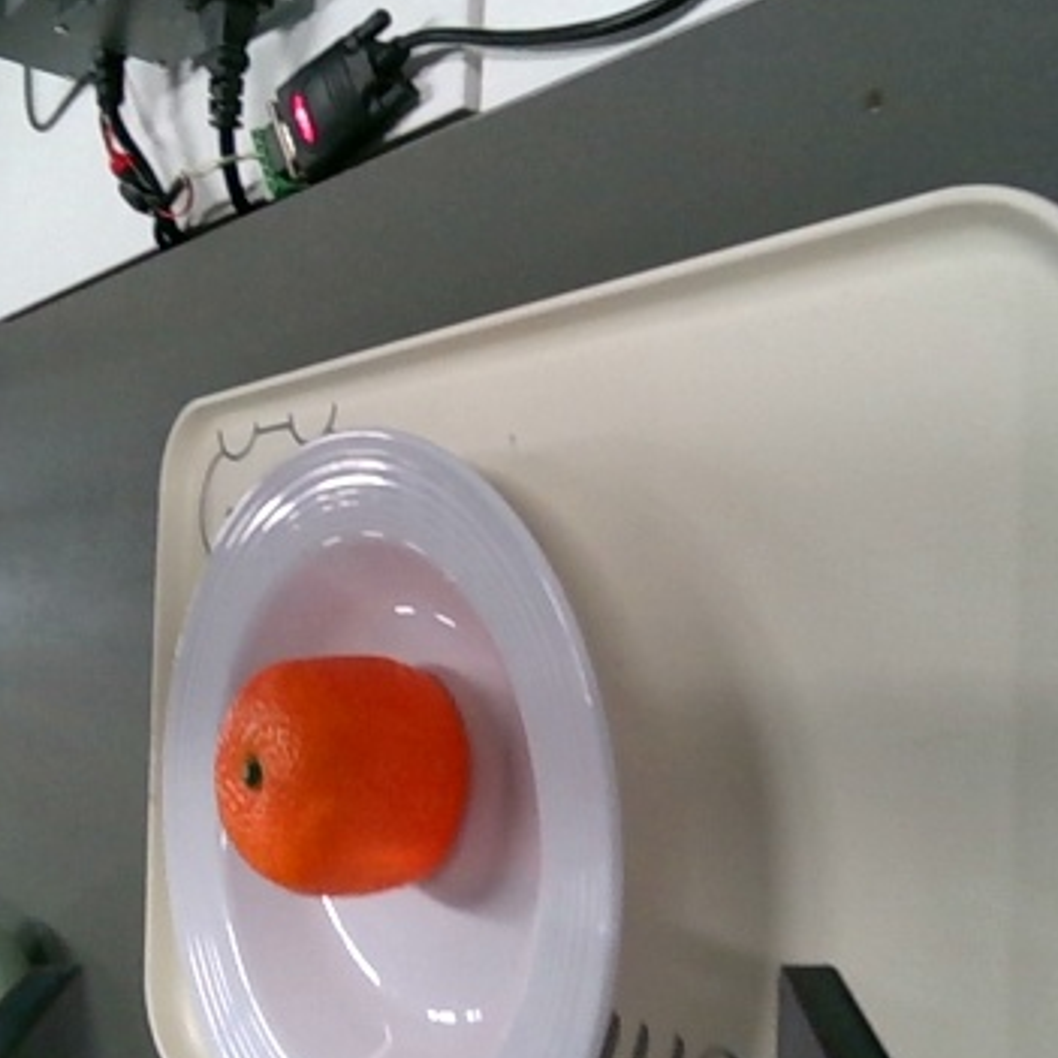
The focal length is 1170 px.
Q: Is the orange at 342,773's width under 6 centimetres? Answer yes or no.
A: no
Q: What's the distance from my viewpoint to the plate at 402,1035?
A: 36.0 centimetres
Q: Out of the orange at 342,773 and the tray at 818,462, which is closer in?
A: the tray
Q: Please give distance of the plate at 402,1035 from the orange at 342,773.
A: 10.5 centimetres
